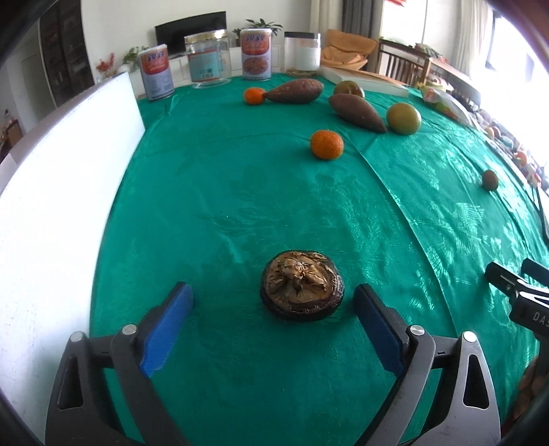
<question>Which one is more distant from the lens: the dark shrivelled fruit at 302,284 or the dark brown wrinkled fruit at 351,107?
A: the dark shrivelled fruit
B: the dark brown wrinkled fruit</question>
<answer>B: the dark brown wrinkled fruit</answer>
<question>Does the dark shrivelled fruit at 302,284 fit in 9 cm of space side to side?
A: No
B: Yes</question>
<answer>B: Yes</answer>
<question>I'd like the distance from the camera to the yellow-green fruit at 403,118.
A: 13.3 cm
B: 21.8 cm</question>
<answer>B: 21.8 cm</answer>
